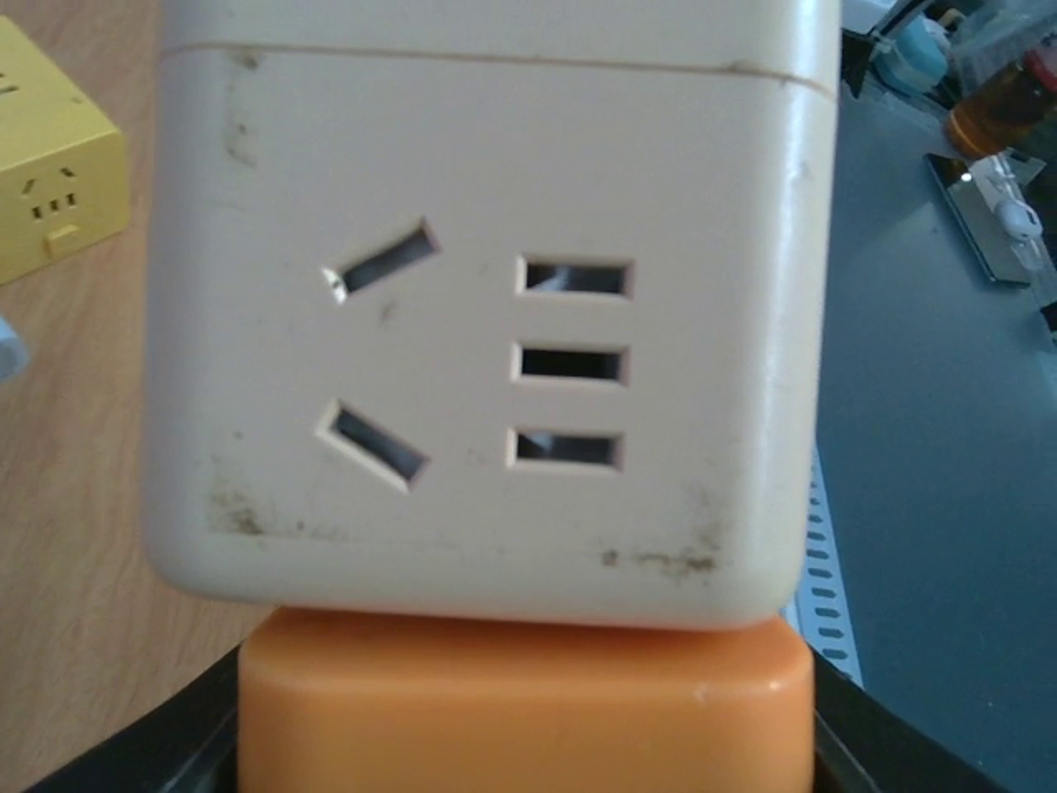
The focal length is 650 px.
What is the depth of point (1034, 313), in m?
0.663
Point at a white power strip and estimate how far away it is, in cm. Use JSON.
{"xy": [489, 255], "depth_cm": 4.8}
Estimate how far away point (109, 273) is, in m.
0.268
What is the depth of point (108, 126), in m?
0.233
